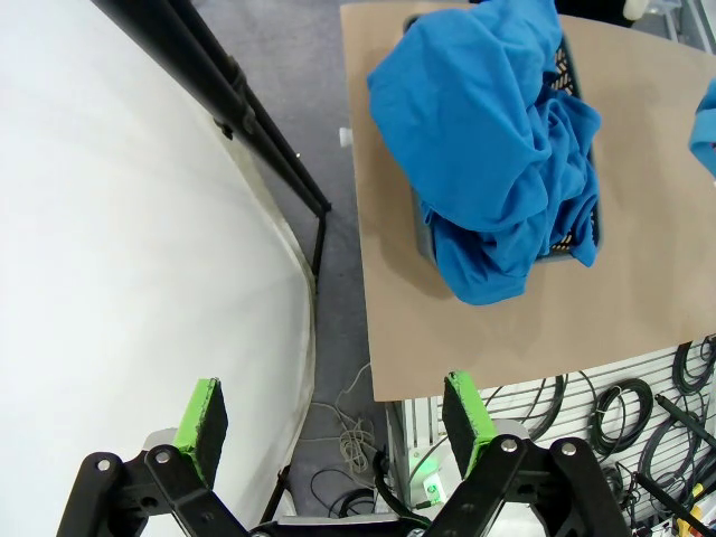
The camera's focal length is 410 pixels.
* **camera-to-point at <216, 159> distance (inches):** 45.0
* **camera-to-point at <18, 186> distance (inches):** 11.5
* **camera-to-point at <648, 147> distance (inches):** 21.7
* **camera-to-point at <312, 124> distance (inches):** 55.1
* **camera-to-point at <111, 218> distance (inches):** 17.2
* **camera-to-point at <29, 231> distance (inches):** 11.5
* **the point at <172, 365> range from camera (inches):** 17.9
* **direct distance the point at <312, 124>–the point at <648, 147> (inches):** 44.2
